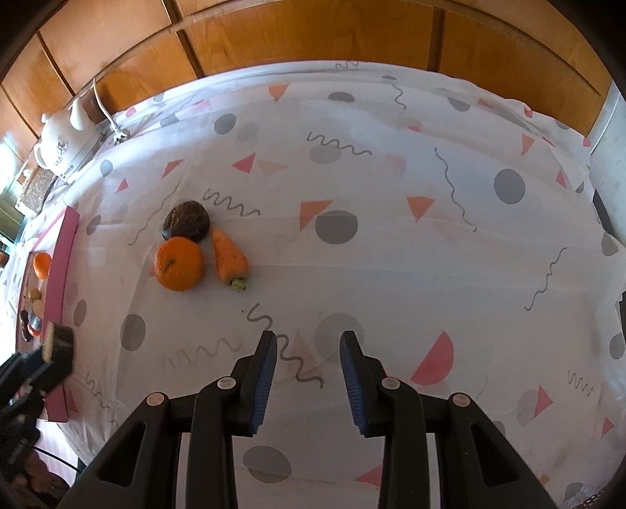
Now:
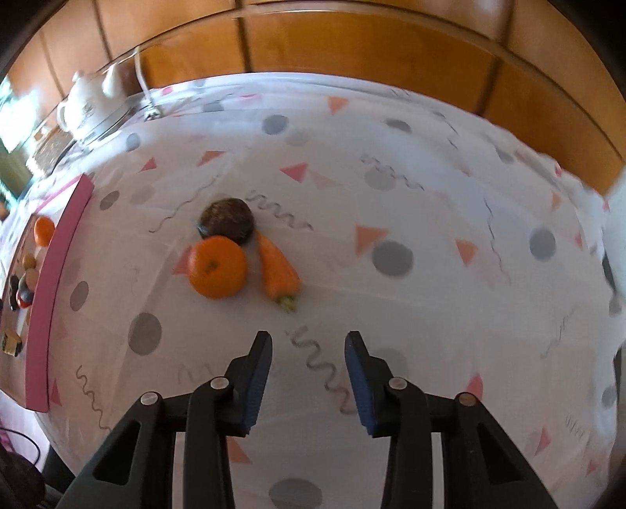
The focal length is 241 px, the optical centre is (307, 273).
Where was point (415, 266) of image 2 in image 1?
[359, 230]
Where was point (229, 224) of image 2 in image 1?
[185, 225]
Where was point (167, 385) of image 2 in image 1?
[156, 374]
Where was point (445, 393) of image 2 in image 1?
[407, 355]
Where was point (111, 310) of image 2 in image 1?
[106, 319]
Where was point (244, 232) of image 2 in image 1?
[198, 229]
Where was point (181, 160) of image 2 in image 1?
[148, 175]
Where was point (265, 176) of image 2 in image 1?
[218, 174]
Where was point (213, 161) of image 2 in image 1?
[174, 171]
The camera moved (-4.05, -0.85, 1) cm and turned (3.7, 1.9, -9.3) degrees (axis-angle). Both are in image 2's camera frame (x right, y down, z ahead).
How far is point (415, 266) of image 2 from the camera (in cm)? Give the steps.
Same point in image 1: (359, 230)
Lens distortion: too large to triangulate
Estimated depth: about 16.0 cm
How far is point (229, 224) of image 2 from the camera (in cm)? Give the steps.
Same point in image 1: (185, 225)
Lens distortion: too large to triangulate
Estimated depth: about 15.8 cm
